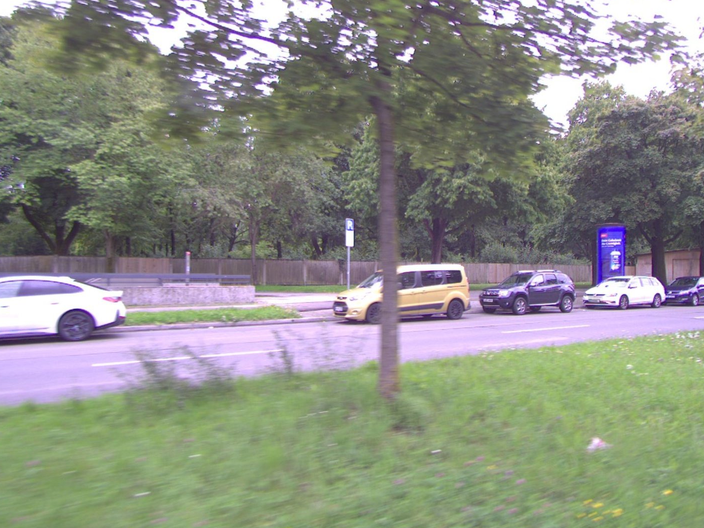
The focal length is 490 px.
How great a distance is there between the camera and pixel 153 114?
13.3 feet

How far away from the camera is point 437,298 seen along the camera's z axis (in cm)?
1605

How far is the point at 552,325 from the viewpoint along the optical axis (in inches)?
495

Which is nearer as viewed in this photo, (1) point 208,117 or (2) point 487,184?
(1) point 208,117

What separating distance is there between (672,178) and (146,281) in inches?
1051

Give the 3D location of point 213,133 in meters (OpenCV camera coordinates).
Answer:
(-1.01, -0.91, 3.64)

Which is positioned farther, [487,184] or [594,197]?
[594,197]

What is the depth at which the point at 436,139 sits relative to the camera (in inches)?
196

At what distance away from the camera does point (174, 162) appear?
80.0 ft

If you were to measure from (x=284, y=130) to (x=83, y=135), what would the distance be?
24416 millimetres

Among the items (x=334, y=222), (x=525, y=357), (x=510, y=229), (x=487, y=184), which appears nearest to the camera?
(x=525, y=357)

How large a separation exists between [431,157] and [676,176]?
88.0 ft

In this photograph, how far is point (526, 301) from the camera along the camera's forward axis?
18.6 metres

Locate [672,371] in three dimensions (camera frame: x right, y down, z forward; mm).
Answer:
(3754, 1206, 5596)

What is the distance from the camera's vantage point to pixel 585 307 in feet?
65.1

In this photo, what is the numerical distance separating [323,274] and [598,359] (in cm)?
3170

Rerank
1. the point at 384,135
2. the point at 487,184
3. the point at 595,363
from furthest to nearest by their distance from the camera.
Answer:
the point at 487,184 → the point at 595,363 → the point at 384,135

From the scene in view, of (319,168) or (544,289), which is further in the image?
(319,168)

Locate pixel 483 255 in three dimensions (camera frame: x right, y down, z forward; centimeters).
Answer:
(1280, -76, 4748)

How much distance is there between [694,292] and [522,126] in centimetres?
2554

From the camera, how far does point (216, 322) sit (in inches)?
575

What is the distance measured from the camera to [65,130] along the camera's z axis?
22.5 meters

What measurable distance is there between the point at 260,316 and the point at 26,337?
20.0ft
